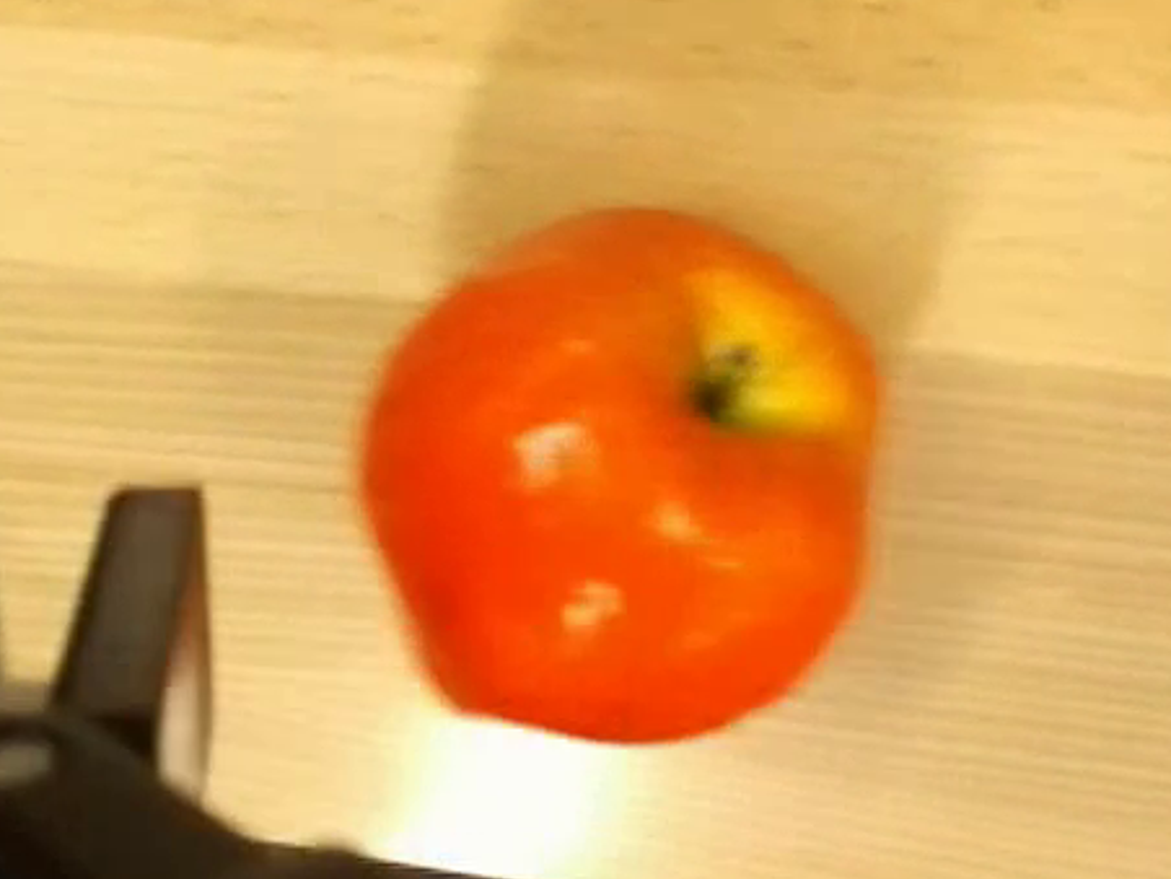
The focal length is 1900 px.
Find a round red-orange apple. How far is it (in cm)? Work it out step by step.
Pixel: (623, 483)
Opposite edges: (595, 740), (637, 207)
Apparent size = sqrt((637 - 595)**2 + (740 - 207)**2) = 535 px
True size ~ 7.6 cm
Distance = focal length * true size / apparent size = 1900 * 7.6 / 535 = 27.0 cm
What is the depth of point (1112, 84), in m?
0.280
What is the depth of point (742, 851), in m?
0.363
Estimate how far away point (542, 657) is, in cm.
26.6
